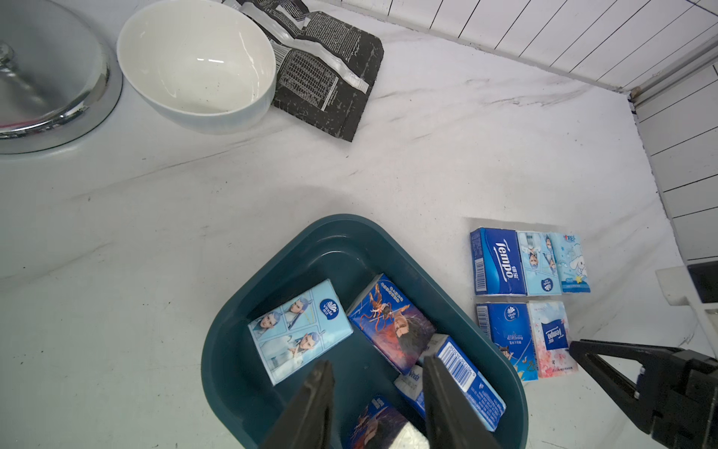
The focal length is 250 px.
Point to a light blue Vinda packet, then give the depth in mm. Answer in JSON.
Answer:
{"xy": [298, 330], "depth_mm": 207}

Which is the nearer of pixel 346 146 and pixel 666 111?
pixel 346 146

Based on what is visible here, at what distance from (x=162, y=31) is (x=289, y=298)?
25.3cm

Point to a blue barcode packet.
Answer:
(466, 381)

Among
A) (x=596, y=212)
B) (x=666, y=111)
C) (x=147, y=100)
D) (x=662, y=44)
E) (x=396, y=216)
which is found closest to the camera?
(x=147, y=100)

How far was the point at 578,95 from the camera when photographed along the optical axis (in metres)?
0.467

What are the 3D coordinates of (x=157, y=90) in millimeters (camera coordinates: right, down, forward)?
(-189, -111, 223)

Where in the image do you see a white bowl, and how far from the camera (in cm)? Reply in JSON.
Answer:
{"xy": [193, 61], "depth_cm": 25.2}

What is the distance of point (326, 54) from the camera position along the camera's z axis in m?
0.298

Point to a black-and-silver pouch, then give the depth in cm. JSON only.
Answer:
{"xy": [331, 77], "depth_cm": 29.9}

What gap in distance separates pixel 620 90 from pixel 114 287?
0.910m

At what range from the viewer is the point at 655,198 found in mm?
456

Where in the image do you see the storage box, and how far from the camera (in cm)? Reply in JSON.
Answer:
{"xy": [331, 253], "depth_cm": 25.9}

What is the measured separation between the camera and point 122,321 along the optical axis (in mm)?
202

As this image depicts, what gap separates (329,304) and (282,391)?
0.081 m

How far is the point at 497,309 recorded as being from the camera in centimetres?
27.2

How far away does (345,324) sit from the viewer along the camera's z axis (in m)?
0.220

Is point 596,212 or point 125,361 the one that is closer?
point 125,361

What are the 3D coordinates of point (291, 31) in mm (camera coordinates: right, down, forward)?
(-94, -213, 296)

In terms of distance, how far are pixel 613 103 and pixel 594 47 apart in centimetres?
10.7

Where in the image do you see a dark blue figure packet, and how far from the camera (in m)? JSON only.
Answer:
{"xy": [388, 322], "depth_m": 0.228}

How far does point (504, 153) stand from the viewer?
372mm

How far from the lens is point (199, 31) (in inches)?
9.56
